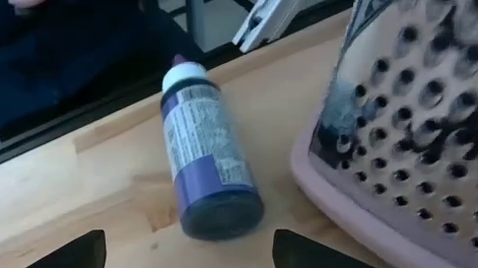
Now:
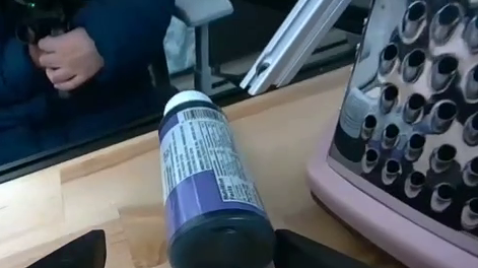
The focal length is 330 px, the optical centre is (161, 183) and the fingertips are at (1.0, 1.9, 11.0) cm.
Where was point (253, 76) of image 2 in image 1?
[245, 31]
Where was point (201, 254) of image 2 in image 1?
[205, 223]
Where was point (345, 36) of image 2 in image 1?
out of view
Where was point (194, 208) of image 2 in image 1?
[198, 190]
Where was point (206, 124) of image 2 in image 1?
[203, 105]
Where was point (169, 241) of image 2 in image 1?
[181, 214]
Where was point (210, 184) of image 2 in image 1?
[211, 169]
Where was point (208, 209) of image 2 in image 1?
[210, 191]
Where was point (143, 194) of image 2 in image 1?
[152, 161]
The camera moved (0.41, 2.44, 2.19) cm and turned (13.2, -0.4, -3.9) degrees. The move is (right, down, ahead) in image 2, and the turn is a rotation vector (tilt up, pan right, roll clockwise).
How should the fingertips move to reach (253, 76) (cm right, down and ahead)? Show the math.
Same point in image 1: (245, 31)
Lens distortion: small
With the camera's turn undone = (245, 31) rotated by (-13.2, 0.4, 3.9) degrees = (248, 121)
Shift in y = 121 - 76 = 45 px
Pixels from centre = 121 - 183 = -62 px
Depth = (focal length × move down - pixels from centre × move ahead) / shift = (330 × 2.44 - (-62) × 2.19) / 45 = (805.2 - (-135.78)) / 45 = 940.98 / 45 = 20.9 cm
Right of the camera = (x - centre x) × depth / focal length = (253 - 161) × 20.9 / 330 = 5.8 cm
Down from the camera = (y - centre y) × depth / focal length = (76 - 183) × 20.9 / 330 = -6.8 cm
From the fingertips = (right, down, depth) - fingertips = (5.8, -6.8, 20.9) - (1.0, 1.9, 11.0) = (4.8, -8.7, 9.9) cm
Would the fingertips close on that exact spot? no
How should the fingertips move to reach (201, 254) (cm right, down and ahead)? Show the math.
Same point in image 1: (205, 223)
Lens distortion: small
With the camera's turn undone = (205, 223) rotated by (-13.2, 0.4, 3.9) degrees = (204, 307)
Shift in y = 307 - 254 = 53 px
Pixels from centre = 307 - 183 = 124 px
Depth = (focal length × move down - pixels from centre × move ahead) / shift = (330 × 2.44 - 124 × 2.19) / 53 = (805.2 - 271.56) / 53 = 533.64 / 53 = 10.1 cm
Right of the camera = (x - centre x) × depth / focal length = (201 - 161) × 10.1 / 330 = 1.2 cm
Down from the camera = (y - centre y) × depth / focal length = (254 - 183) × 10.1 / 330 = 2.2 cm
From the fingertips = (right, down, depth) - fingertips = (1.2, 2.2, 10.1) - (1.0, 1.9, 11.0) = (0.2, 0.3, -0.9) cm
Would the fingertips close on that exact spot? yes
